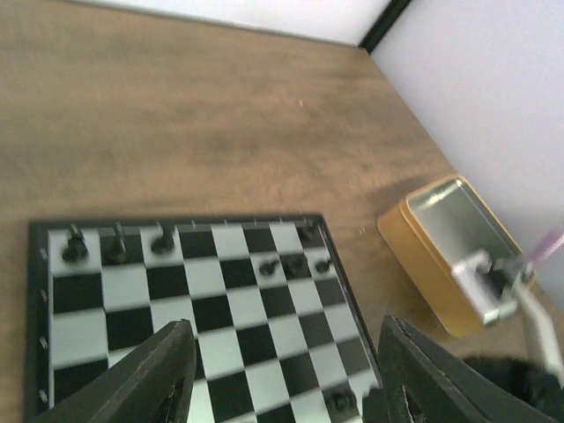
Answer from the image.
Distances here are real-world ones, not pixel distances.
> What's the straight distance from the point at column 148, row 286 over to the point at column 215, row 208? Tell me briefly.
The distance is about 11.5 centimeters.
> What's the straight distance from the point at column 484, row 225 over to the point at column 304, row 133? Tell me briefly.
The distance is about 31.3 centimeters.
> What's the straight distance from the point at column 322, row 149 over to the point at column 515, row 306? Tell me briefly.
The distance is about 34.8 centimeters.
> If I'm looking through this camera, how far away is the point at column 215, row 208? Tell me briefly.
36.1 centimeters, roughly.
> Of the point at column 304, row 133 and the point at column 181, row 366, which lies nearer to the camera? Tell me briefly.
The point at column 181, row 366 is in front.
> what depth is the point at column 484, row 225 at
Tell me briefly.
The depth is 53.3 centimeters.
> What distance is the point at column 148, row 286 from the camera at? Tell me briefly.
Somewhere near 27.1 centimeters.
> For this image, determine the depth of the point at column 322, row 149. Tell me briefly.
Estimated at 50.5 centimeters.
